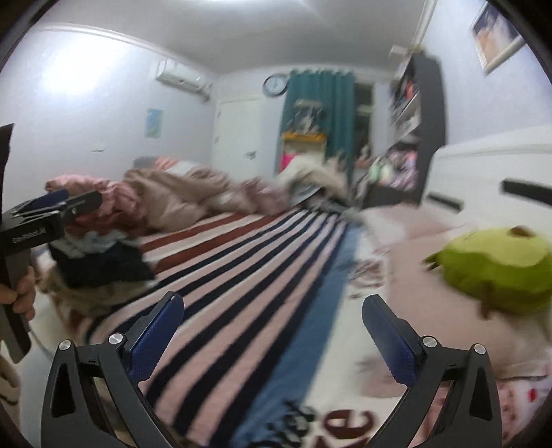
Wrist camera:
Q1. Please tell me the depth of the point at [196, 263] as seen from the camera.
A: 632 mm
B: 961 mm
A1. A

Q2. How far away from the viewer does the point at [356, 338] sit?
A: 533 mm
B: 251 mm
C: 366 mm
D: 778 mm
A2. C

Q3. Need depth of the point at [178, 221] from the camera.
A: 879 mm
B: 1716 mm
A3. A

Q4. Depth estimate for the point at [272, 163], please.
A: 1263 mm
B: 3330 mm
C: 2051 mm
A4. B

